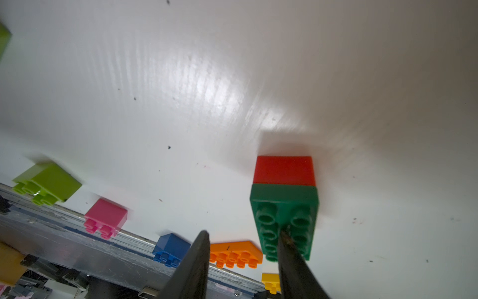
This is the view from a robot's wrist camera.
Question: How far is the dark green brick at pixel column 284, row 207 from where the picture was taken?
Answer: 80 millimeters

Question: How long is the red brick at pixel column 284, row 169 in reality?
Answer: 31 millimeters

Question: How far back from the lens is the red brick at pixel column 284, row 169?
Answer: 92 millimeters

